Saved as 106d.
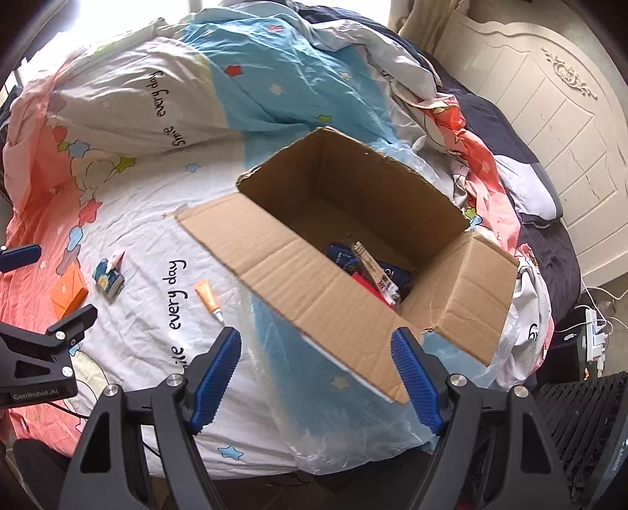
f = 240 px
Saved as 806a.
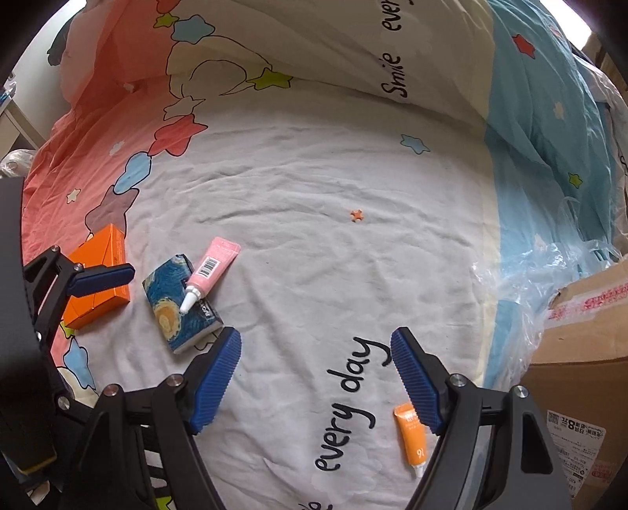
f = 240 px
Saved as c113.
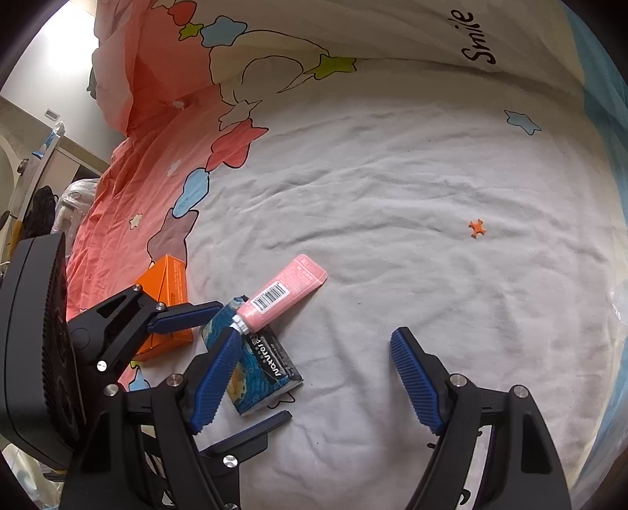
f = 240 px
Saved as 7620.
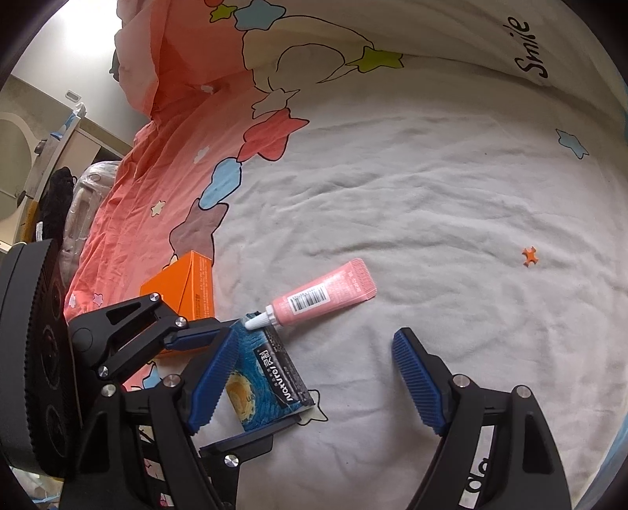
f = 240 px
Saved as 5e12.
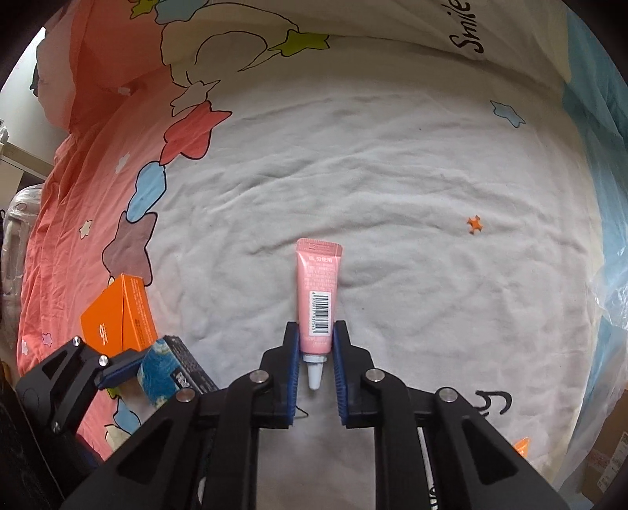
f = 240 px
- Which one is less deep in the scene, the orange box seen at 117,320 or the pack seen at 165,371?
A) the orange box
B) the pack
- B
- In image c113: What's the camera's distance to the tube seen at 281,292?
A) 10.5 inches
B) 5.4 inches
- B
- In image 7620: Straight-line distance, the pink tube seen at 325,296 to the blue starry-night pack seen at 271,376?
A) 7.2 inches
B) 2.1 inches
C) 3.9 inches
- B
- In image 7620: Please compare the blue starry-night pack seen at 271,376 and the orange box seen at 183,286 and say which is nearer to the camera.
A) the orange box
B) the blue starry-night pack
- B
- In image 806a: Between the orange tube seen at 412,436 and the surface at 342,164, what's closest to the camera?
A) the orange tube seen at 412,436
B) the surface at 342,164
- A
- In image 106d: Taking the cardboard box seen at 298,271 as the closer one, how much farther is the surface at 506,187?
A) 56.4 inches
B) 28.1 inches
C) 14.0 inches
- C
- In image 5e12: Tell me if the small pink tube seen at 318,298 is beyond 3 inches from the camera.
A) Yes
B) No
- A
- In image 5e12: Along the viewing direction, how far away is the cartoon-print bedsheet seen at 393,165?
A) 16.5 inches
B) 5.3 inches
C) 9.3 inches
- B
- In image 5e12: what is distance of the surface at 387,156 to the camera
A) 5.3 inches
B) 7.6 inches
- A
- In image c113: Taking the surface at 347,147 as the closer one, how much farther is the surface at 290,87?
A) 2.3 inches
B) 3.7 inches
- A
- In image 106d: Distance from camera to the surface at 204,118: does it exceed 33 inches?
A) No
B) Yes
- A
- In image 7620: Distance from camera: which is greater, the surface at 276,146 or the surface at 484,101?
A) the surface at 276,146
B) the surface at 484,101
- A
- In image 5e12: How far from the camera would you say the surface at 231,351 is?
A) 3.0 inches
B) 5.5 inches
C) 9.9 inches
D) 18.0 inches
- B
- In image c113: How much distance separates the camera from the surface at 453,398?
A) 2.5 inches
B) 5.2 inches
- A
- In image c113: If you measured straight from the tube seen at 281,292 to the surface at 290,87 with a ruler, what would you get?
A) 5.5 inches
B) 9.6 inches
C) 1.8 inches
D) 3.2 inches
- B
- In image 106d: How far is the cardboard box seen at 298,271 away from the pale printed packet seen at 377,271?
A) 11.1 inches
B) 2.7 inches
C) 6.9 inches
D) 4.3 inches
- C
